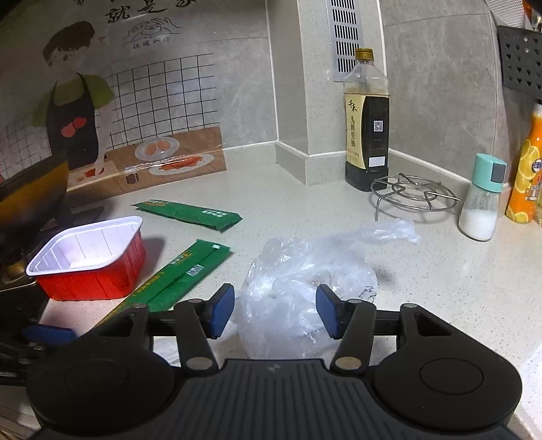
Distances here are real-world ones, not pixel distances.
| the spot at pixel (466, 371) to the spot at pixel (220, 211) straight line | 373 mm |
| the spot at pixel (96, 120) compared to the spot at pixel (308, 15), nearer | the spot at pixel (308, 15) |
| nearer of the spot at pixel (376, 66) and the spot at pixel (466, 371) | the spot at pixel (466, 371) |
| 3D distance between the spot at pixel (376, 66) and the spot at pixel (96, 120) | 664 mm |
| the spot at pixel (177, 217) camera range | 395 mm |
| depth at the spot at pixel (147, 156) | 555 mm |
